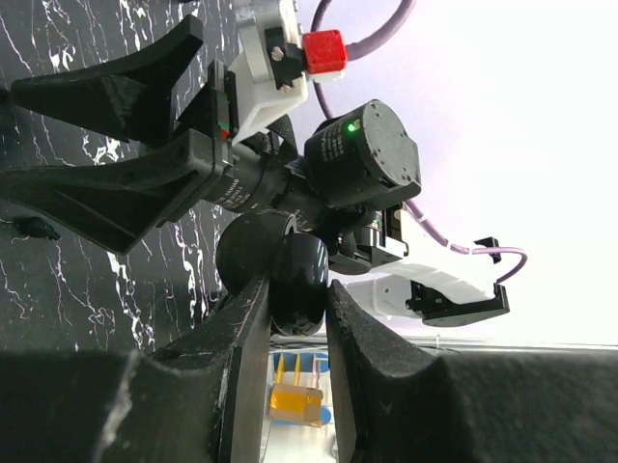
1. How far is the point at (x=615, y=322) from me, looking through this camera (millimetres)? Number only.
923
2. depth of the dark round puck at (x=295, y=260)
In millimetres, please. Number only.
129
3. what is distance between the dark round puck at (x=295, y=260) and the point at (x=304, y=276)
In millimetres, please. Number only.
6
4. What's the distance from my viewpoint to the point at (x=616, y=220) (millimetres)? Number only.
820
5. camera to the point at (x=399, y=83) distance pls
In millimetres, please. Number only.
776
6. Need to know the nearer one: the point at (x=535, y=370) or the point at (x=304, y=276).
point at (x=535, y=370)
